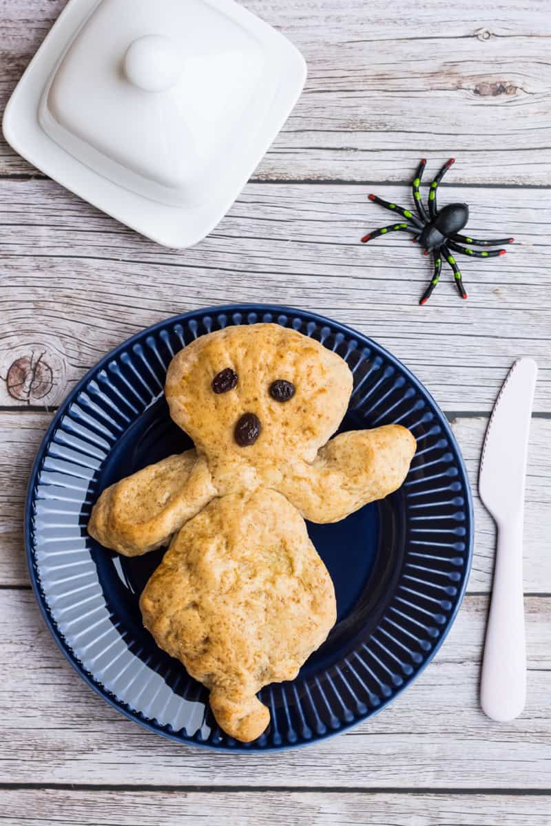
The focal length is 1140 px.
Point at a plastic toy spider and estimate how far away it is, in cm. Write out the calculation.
Position in the image: (438, 230)
Opposite edges: (375, 195), (466, 297)
Size in the image = sqrt((466 - 375)**2 + (297 - 195)**2) = 137 px
True size ~ 6.4 cm
Depth = focal length * true size / size in the image = 1140 * 6.4 / 137 = 53.3 cm
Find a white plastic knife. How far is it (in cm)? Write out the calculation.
Position in the image: (508, 542)
Opposite edges: (501, 718), (521, 358)
Size in the image = sqrt((521 - 501)**2 + (718 - 358)**2) = 361 px
True size ~ 17.2 cm
Depth = focal length * true size / size in the image = 1140 * 17.2 / 361 = 54.3 cm
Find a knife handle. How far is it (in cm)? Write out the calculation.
Position in the image: (506, 630)
Opposite edges: (501, 719), (514, 516)
Size in the image = sqrt((514 - 501)**2 + (719 - 516)**2) = 203 px
True size ~ 9.7 cm
Depth = focal length * true size / size in the image = 1140 * 9.7 / 203 = 54.5 cm
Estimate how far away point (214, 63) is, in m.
0.50
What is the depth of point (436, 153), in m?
0.55
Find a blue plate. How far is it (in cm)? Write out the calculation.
Position in the image: (359, 552)
Opposite edges: (28, 505), (464, 581)
Size in the image = sqrt((464 - 28)**2 + (581 - 505)**2) = 443 px
True size ~ 20.4 cm
Depth = focal length * true size / size in the image = 1140 * 20.4 / 443 = 52.5 cm
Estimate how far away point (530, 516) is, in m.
0.55
